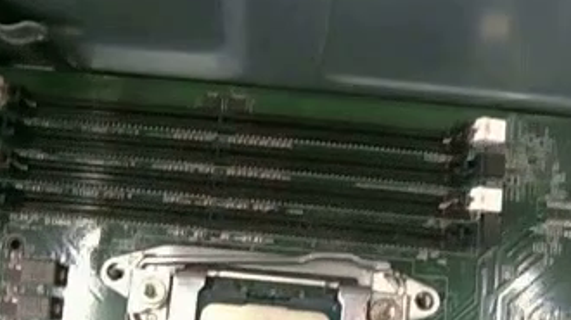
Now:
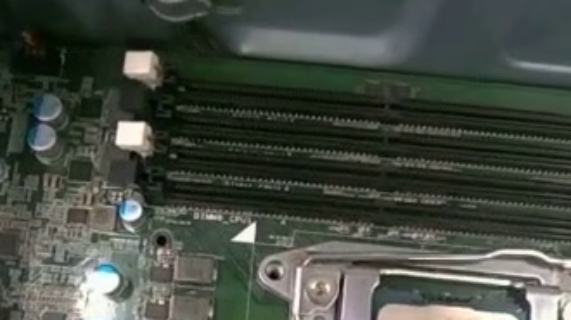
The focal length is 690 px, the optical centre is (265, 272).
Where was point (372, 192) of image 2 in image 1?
[207, 199]
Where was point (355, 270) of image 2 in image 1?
[184, 273]
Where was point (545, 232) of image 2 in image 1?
[366, 235]
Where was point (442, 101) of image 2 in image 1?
[275, 112]
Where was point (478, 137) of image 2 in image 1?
[307, 147]
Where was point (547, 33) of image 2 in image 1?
[356, 54]
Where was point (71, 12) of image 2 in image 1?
out of view
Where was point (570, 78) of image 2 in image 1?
[394, 91]
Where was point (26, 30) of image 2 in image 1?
out of view
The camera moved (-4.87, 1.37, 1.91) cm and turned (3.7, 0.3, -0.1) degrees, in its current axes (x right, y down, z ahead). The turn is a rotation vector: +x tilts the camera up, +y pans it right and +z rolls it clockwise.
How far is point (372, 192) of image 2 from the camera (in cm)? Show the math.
Match in image 1: (207, 199)
Lens distortion: small
Corrected for the turn = (207, 199) rotated by (-3.7, -0.3, 0.1) degrees = (204, 244)
Shift in x = 204 - 372 = -168 px
Pixels from centre = 204 - 265 = -61 px
Depth = (focal length · move right - pixels from centre · move ahead) / shift = (690 · (-4.87) - (-61) · 1.91) / (-168) = (-3360.3 - (-116.51)) / (-168) = -3243.79 / (-168) = 19.3 cm
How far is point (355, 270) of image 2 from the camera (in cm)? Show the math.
Match in image 1: (184, 273)
Lens distortion: small
Corrected for the turn = (184, 273) rotated by (-3.7, -0.3, 0.1) degrees = (180, 317)
Shift in x = 180 - 355 = -175 px
Pixels from centre = 180 - 265 = -85 px
Depth = (focal length · move right - pixels from centre · move ahead) / shift = (690 · (-4.87) - (-85) · 1.91) / (-175) = (-3360.3 - (-162.35)) / (-175) = -3197.95 / (-175) = 18.3 cm
